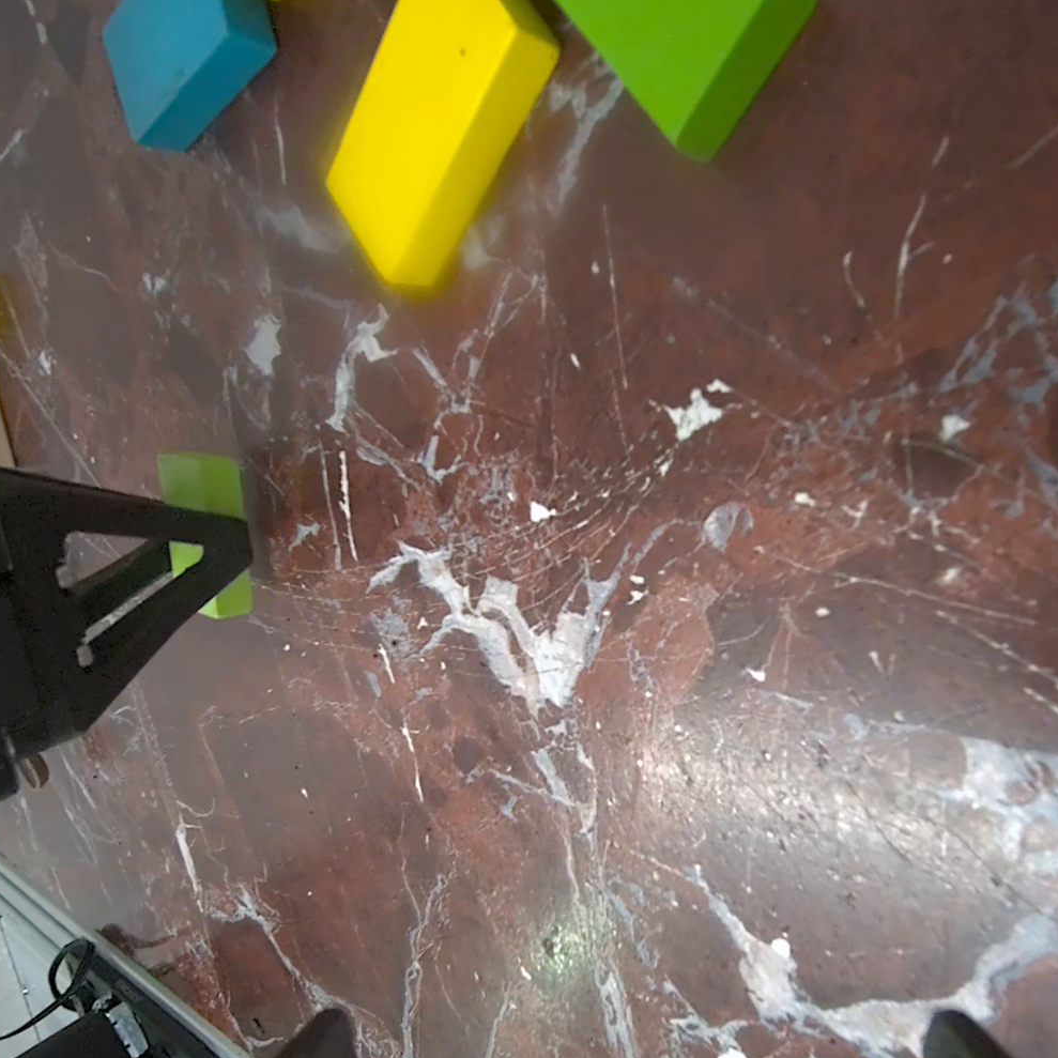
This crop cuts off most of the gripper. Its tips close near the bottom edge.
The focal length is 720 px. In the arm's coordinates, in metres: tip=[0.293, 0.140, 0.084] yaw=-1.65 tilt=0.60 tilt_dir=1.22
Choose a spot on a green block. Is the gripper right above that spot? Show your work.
Green block: pixel (696, 42)
Going straight down, the gripper lands at: (840, 778)
Offset right in the image ≈ -0.030 m
Offset up in the image ≈ 0.127 m
Image right, in the arm's axes = (cos(yaw), sin(yaw)) = (cos(-1.65), sin(-1.65)) = (-0.079, -0.997)
Image up, in the arm's axes = (-sin(yaw), cos(yaw)) = (0.997, -0.079)
Move = offset right × image right + offset up × image up = -0.030 × (-0.079, -0.997) + 0.127 × (0.997, -0.079) = (0.129, 0.020) m
Goal = tip + move = (0.293, 0.140) + (0.129, 0.020) = (0.422, 0.160) m
Length of the move = √(0.129² + 0.020²) = 0.131 m
Lined up (within 0.02 m)? 0.131 ≥ 0.02, so no
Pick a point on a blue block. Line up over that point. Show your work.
Blue block: pixel (190, 46)
Going straight down, the gripper lands at: (840, 778)
Offset right in the image ≈ -0.184 m
Offset up in the image ≈ 0.155 m
Image right, in the arm's axes = (cos(yaw), sin(yaw)) = (cos(-1.65), sin(-1.65)) = (-0.079, -0.997)
Image up, in the arm's axes = (-sin(yaw), cos(yaw)) = (0.997, -0.079)
Move = offset right × image right + offset up × image up = -0.184 × (-0.079, -0.997) + 0.155 × (0.997, -0.079) = (0.169, 0.171) m
Goal = tip + move = (0.293, 0.140) + (0.169, 0.171) = (0.462, 0.311) m
Length of the move = √(0.169² + 0.171²) = 0.240 m
Lined up before the move (within 0.02 m)? 0.240 ≥ 0.02, so no
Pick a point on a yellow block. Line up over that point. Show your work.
Yellow block: pixel (469, 50)
Going straight down, the gripper lands at: (840, 778)
Offset right in the image ≈ -0.082 m
Offset up in the image ≈ 0.135 m
Image right, in the arm's axes = (cos(yaw), sin(yaw)) = (cos(-1.65), sin(-1.65)) = (-0.079, -0.997)
Image up, in the arm's axes = (-sin(yaw), cos(yaw)) = (0.997, -0.079)
Move = offset right × image right + offset up × image up = -0.082 × (-0.079, -0.997) + 0.135 × (0.997, -0.079) = (0.141, 0.071) m
Goal = tip + move = (0.293, 0.140) + (0.141, 0.071) = (0.434, 0.211) m
Length of the move = √(0.141² + 0.071²) = 0.158 m
Lined up before the move (within 0.02 m)? 0.158 ≥ 0.02, so no
